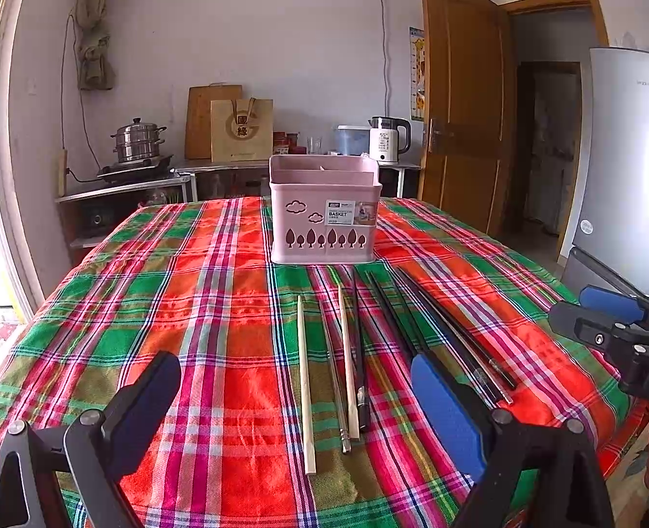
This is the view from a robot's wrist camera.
**Which is the more distant of the spot at pixel (242, 93) and the spot at pixel (196, 193)?**
spot at pixel (242, 93)

**I'm trying to figure out how much farther back the spot at pixel (528, 170) is than the spot at pixel (378, 67). Any idea in cm? Just the number.**
119

**Roughly how far is the spot at pixel (242, 93) from the spot at pixel (196, 193) in the actual scene in cm? Just the number.**
72

**How far is the spot at pixel (307, 192) from me, looking through this camera in cm? Just the number.**
37

